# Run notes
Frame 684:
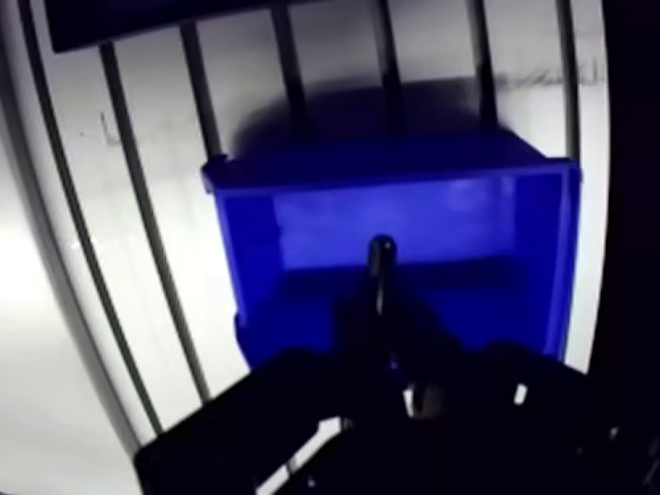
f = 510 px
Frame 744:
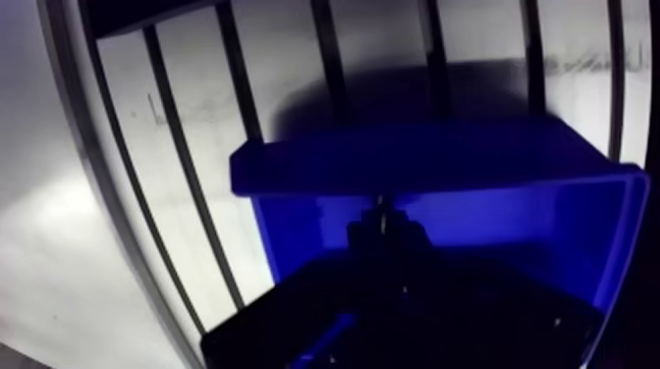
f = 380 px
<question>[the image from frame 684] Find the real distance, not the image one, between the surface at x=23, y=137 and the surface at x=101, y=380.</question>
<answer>184 millimeters.</answer>
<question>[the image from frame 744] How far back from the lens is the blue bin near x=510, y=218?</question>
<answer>188 millimeters.</answer>
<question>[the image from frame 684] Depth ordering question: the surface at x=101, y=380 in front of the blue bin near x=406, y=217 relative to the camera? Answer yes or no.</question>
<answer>No.</answer>
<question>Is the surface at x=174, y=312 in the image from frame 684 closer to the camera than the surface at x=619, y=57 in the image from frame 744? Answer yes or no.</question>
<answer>No.</answer>
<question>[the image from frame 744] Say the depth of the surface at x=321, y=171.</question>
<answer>137 millimeters.</answer>
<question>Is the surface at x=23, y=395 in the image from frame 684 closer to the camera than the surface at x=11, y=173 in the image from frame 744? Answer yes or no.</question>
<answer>No.</answer>
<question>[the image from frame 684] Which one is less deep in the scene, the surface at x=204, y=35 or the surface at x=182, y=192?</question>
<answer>The surface at x=204, y=35.</answer>
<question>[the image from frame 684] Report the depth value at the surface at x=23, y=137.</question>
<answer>270 millimeters.</answer>
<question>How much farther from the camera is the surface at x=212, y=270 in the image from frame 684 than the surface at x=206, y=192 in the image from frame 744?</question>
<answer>73 millimeters.</answer>
